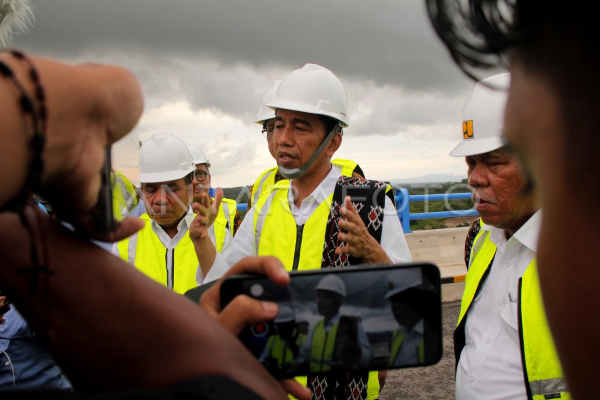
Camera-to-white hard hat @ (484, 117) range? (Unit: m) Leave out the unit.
1.19
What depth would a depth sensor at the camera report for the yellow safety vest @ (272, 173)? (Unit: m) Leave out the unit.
1.87
